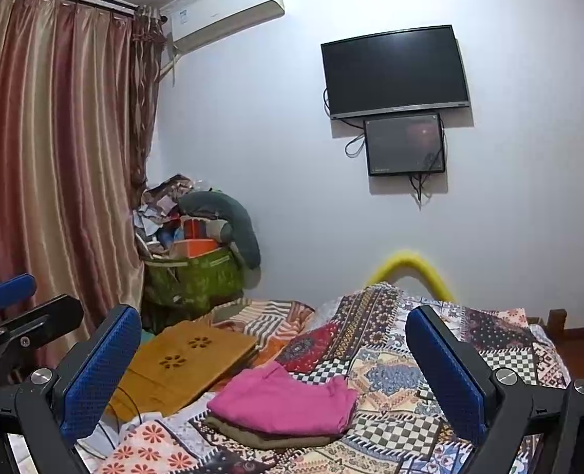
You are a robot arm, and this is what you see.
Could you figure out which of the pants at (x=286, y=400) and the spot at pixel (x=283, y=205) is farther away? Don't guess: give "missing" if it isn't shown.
the spot at pixel (x=283, y=205)
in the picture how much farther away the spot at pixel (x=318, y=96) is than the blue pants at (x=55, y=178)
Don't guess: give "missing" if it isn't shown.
missing
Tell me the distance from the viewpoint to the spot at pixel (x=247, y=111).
1.86 m
